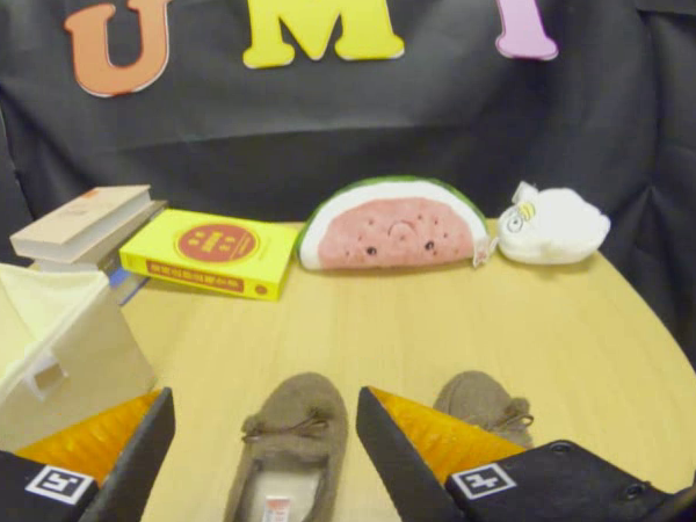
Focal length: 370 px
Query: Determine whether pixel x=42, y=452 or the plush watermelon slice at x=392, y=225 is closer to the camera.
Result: Pixel x=42, y=452.
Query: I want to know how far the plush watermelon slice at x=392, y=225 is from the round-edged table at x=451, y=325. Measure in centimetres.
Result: Roughly 19.4cm.
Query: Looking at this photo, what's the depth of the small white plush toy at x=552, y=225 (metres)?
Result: Roughly 0.555m.
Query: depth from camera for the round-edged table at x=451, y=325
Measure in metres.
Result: Roughly 0.485m.
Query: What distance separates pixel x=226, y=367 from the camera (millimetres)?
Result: Roughly 404mm.
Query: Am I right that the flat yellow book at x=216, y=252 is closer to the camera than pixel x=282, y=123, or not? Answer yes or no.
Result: Yes.
